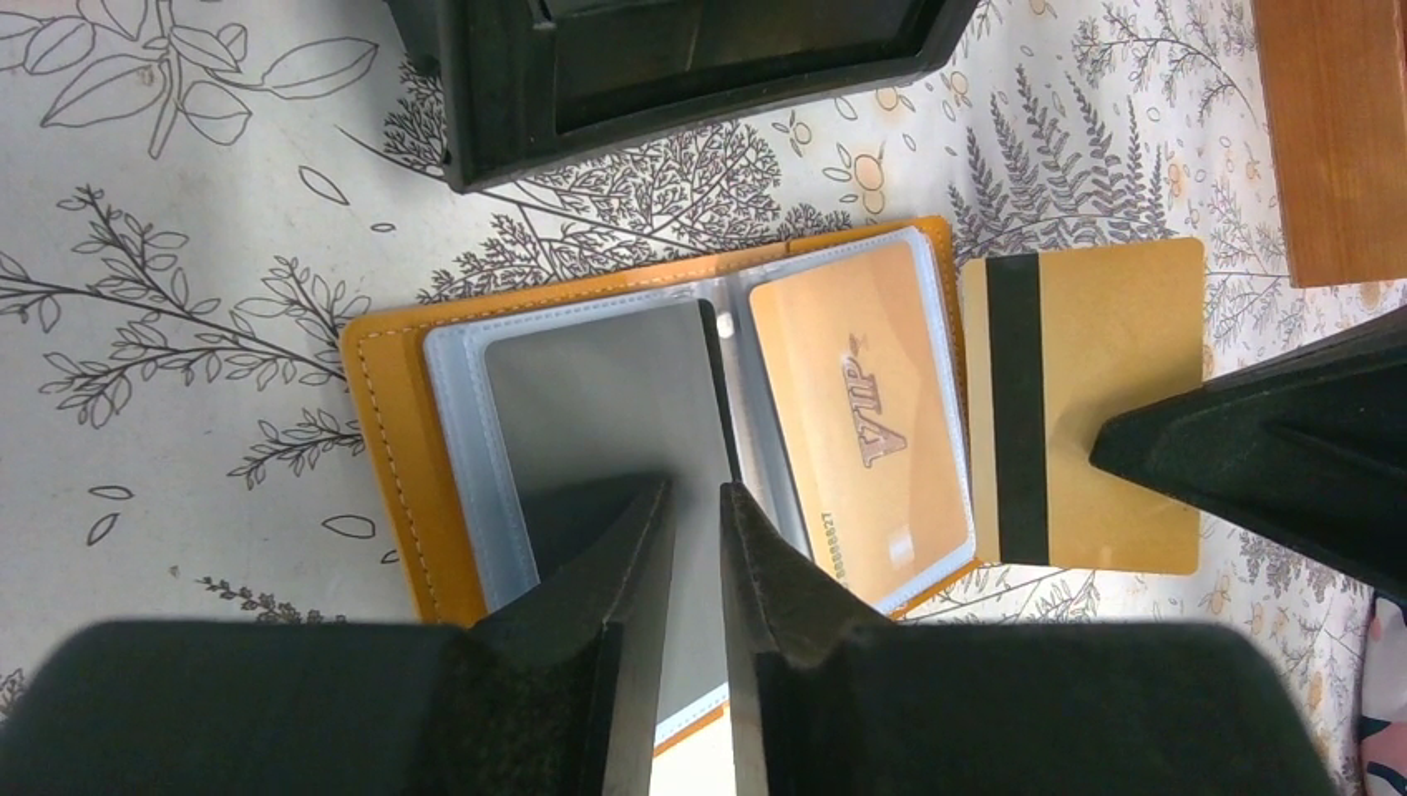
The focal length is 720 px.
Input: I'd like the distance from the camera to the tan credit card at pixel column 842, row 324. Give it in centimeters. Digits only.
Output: 17.3
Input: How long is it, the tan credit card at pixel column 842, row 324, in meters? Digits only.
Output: 0.086
